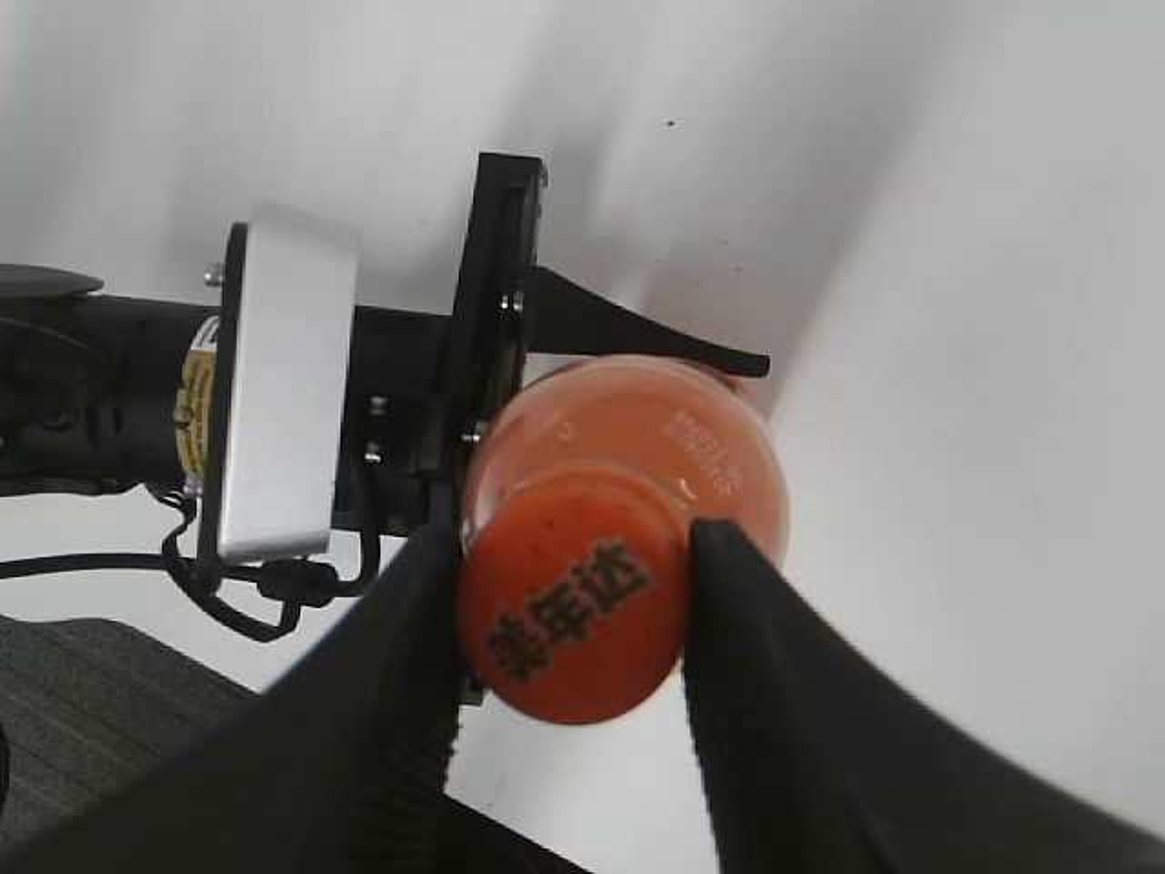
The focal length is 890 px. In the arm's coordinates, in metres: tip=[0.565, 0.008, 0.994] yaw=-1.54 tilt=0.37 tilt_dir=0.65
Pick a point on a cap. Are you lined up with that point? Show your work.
Cap: pixel (574, 619)
Going straight down, the gripper lands at: (578, 590)
Gap right in the image ≈ 0.002 m
Gap up in the image ≈ 0.000 m
Image right, in the arm's axes = (cos(yaw), sin(yaw)) = (cos(-1.54), sin(-1.54)) = (0.031, -1.000)
Image up, in the arm's axes = (-sin(yaw), cos(yaw)) = (1.000, 0.031)
Move = gap right × image right + gap up × image up = 0.002 × (0.031, -1.000) + 0.000 × (1.000, 0.031) = (0.000, -0.002) m
Goal = tip + move = (0.565, 0.008) + (0.000, -0.002) = (0.565, 0.006) m
Distance to move = √(0.000² + (-0.002)²) = 0.002 m
Lined up (within 0.02 m)? 0.002 < 0.02, so yes
